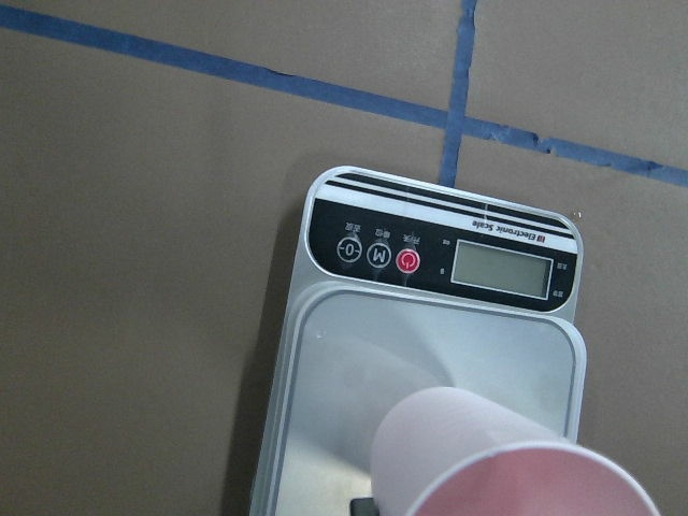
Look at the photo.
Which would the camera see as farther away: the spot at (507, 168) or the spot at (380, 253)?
That's the spot at (507, 168).
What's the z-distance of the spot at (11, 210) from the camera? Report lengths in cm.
It's 21.2 centimetres away.
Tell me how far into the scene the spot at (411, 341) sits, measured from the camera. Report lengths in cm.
22.4 centimetres or so.
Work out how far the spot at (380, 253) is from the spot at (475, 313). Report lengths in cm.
Straight line: 5.2 centimetres.
